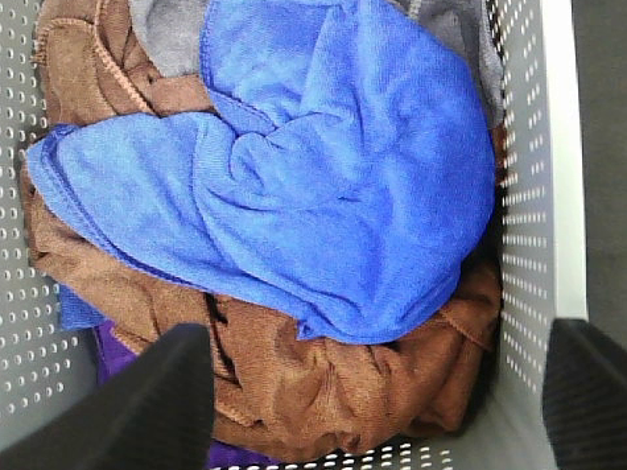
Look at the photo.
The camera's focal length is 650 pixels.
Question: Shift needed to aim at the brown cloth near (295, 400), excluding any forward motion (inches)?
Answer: Left 1.5in / down 5.4in.

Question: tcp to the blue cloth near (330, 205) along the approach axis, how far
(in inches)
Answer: 8.4in.

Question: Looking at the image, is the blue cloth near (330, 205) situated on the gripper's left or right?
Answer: Left.

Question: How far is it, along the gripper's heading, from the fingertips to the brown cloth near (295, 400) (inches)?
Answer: 6.6in.

